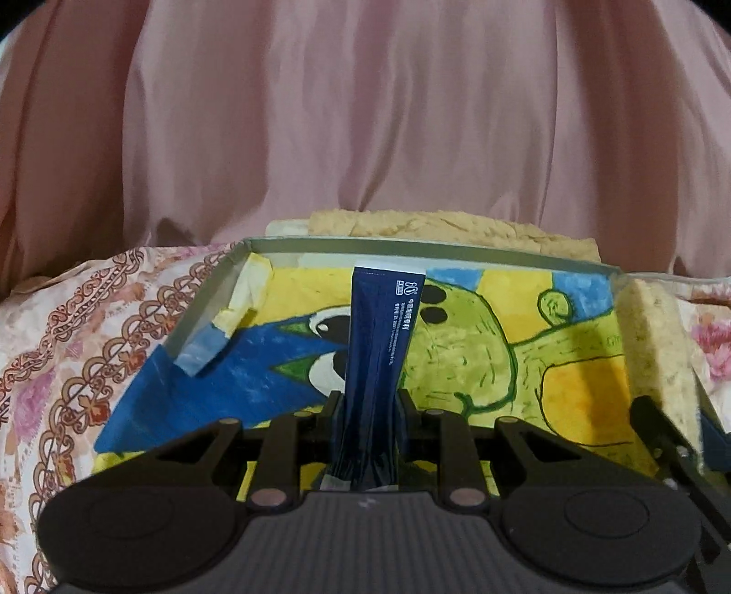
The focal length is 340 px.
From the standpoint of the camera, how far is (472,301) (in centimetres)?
26.0

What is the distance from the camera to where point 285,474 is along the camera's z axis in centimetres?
6.7

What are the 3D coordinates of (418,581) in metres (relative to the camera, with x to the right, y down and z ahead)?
(0.007, 0.040, 0.039)

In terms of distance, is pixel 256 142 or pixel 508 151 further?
pixel 256 142

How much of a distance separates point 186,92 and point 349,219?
0.27 m

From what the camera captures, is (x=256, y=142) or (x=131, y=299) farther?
(x=256, y=142)

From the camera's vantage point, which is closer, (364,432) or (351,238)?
(364,432)

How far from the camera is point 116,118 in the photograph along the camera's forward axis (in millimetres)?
308

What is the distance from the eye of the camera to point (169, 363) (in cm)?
17.6

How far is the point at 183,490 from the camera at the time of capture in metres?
0.06

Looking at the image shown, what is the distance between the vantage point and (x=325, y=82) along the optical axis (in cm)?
36.3

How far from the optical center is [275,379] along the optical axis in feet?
0.67

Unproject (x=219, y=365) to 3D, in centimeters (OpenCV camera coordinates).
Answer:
(-9.9, 3.2, 20.8)

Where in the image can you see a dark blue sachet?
(381,334)

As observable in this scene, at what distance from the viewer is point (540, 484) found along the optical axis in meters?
0.06

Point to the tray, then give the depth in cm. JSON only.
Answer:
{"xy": [214, 293], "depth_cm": 23.4}

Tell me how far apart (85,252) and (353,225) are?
1.501ft

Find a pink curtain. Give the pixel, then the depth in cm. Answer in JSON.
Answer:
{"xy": [365, 114], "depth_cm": 37.4}

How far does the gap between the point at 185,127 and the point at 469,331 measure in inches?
15.70

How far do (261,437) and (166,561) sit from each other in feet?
0.18
